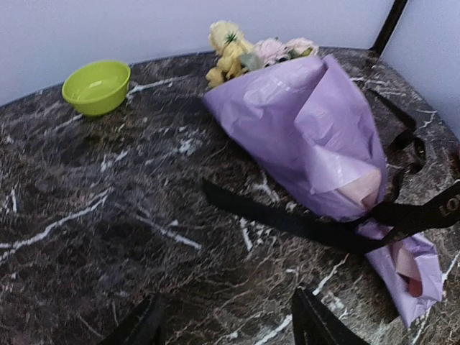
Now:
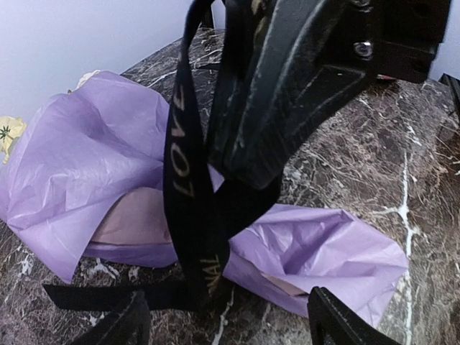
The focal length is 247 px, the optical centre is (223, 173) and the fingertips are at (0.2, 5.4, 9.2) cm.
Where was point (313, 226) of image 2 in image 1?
[413, 244]
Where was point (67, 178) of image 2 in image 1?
[337, 131]
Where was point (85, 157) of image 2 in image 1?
[349, 127]
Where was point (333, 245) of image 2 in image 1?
[421, 260]
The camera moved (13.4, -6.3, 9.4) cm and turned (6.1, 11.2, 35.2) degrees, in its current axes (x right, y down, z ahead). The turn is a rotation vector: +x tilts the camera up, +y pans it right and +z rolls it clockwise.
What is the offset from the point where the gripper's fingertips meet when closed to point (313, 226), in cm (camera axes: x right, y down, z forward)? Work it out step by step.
In image 1: (413, 244)
Lens distortion: too large to triangulate
Depth by eye ≈ 17.9 cm
Right of the camera ≈ 6.9 cm
Down from the camera ≈ 4.0 cm
From the fingertips = (right, down, depth) - fingertips = (6.9, 4.0, 17.9) - (0.2, 5.4, 9.2) = (6.7, -1.4, 8.7) cm
Between the fingers? no
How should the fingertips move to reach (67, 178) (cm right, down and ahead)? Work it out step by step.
In image 1: (337, 131)
Lens distortion: too large to triangulate
Depth by eye ≈ 14.0 cm
Right of the camera ≈ -10.3 cm
Down from the camera ≈ 0.3 cm
From the fingertips = (right, down, depth) - fingertips = (-10.3, 0.3, 14.0) - (0.2, 5.4, 9.2) = (-10.5, -5.1, 4.8) cm
Between the fingers? no
